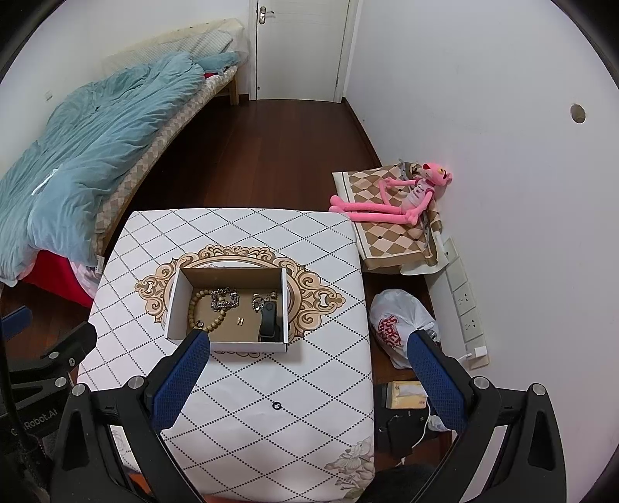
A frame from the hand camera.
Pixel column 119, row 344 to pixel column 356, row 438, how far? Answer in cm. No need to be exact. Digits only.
44
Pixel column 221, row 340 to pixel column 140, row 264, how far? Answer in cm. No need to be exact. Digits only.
25
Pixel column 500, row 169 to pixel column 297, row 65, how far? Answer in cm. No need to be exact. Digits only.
209
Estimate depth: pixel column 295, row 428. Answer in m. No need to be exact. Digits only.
0.30
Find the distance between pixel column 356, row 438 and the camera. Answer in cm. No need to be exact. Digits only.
29
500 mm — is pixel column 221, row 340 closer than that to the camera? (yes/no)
yes
